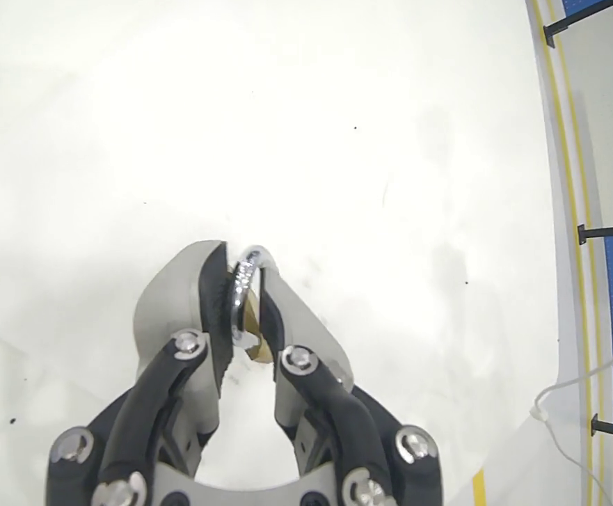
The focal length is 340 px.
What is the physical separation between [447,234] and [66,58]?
29.9 centimetres

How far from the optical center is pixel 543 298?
18.04 inches

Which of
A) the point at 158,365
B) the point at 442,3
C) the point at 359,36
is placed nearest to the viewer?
the point at 158,365

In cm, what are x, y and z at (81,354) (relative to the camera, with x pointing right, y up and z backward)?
(-9.9, -4.5, -13.1)

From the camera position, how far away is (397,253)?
0.269 meters

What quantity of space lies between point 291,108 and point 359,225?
89mm

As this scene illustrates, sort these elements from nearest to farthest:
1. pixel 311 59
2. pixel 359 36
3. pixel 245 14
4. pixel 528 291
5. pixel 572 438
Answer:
pixel 245 14 → pixel 311 59 → pixel 359 36 → pixel 528 291 → pixel 572 438

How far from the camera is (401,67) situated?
0.915 ft

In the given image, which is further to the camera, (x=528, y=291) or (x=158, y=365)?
(x=528, y=291)

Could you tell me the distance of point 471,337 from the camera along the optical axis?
1.115 ft

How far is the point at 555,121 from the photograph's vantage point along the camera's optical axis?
91.42 inches

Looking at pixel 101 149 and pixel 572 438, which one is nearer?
pixel 101 149

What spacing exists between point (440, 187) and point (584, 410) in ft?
9.828

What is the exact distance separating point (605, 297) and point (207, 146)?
3.114 m

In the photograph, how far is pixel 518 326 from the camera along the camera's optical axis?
1.342ft

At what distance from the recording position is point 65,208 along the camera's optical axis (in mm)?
130

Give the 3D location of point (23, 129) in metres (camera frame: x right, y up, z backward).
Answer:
(-0.116, 0.052, -0.121)

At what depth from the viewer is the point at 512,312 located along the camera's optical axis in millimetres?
400

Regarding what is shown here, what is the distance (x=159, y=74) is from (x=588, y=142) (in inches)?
116.75

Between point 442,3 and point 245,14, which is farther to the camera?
point 442,3

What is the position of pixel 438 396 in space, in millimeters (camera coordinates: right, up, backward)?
(116, -127, -304)

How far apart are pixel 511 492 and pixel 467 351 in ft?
6.906

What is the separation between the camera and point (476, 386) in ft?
1.144
